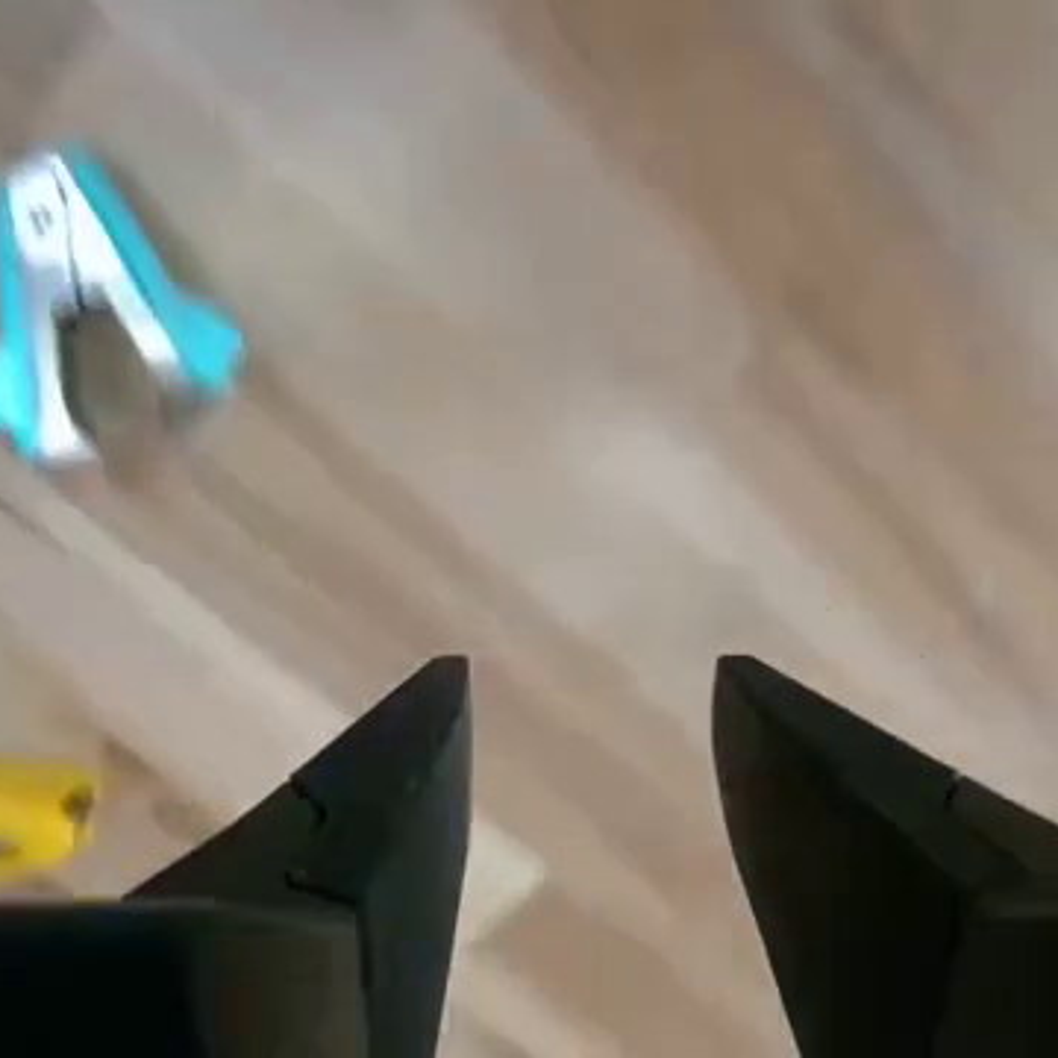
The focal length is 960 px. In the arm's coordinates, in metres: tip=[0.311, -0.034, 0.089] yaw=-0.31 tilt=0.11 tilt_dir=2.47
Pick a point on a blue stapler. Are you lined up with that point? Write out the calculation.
Blue stapler: at (124, 254)
Going straight down, the gripper lands at: (616, 470)
Offset right in the image ~ -0.094 m
Offset up in the image ~ 0.044 m
Image right, in the arm's axes = (cos(yaw), sin(yaw)) = (cos(-0.31), sin(-0.31)) = (0.952, -0.305)
Image up, in the arm's axes = (-sin(yaw), cos(yaw)) = (0.305, 0.952)
Move = offset right * image right + offset up * image up = -0.094 * (0.952, -0.305) + 0.044 * (0.305, 0.952) = (-0.076, 0.071) m
Goal = tip + move = (0.311, -0.034) + (-0.076, 0.071) = (0.235, 0.037) m
Length of the move = sqrt((-0.076)**2 + 0.071**2) = 0.104 m
Lined up (within 0.02 m)? 0.104 >= 0.02, so no
